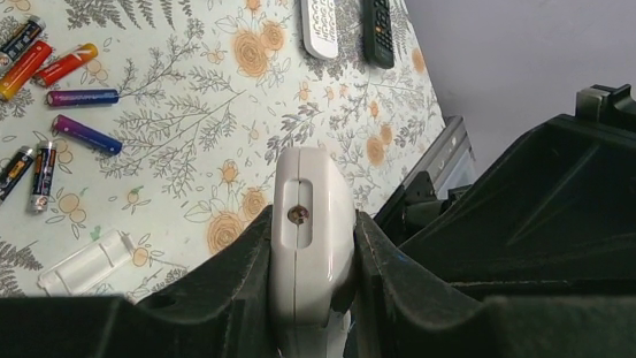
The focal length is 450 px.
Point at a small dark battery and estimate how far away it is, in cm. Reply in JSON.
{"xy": [46, 147], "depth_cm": 26.8}
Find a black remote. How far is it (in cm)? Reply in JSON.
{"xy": [375, 6], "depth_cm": 58.9}
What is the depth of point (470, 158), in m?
0.83
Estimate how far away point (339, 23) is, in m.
0.55
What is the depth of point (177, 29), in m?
0.36
